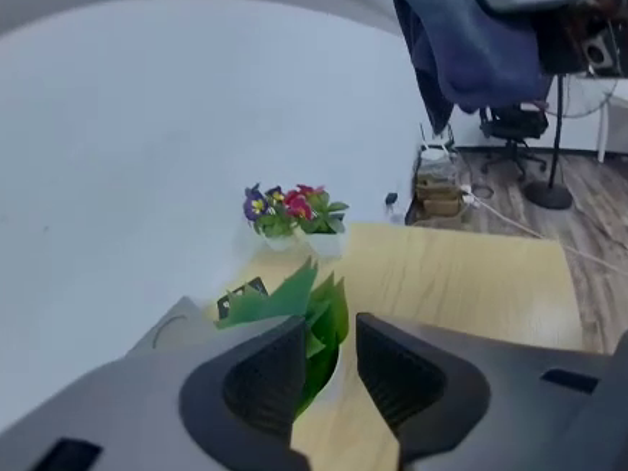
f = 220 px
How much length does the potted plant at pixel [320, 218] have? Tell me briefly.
close to 14.1 centimetres
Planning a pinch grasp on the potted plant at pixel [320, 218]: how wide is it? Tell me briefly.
Something like 9.2 centimetres.
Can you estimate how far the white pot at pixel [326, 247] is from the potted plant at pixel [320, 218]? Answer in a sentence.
They're about 6.5 centimetres apart.
